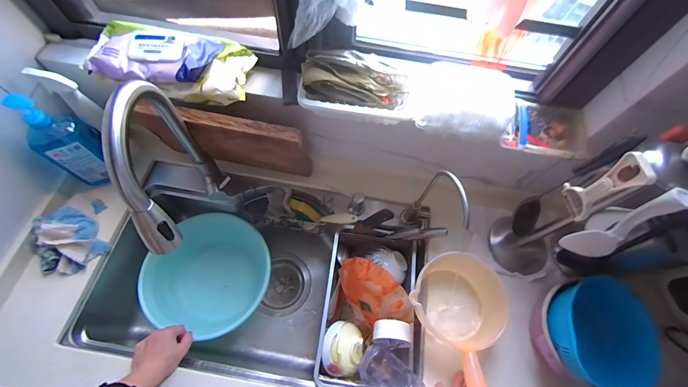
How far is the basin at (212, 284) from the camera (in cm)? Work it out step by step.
Edge pixels: (138, 276), (270, 276)
Real size ≈ 37.2 cm
Size in the image = 270 - 138 = 132 px
Focal length ≈ 300 px
Depth = focal length · real size / size in the image = 300 · 37.2 / 132 = 84.5 cm
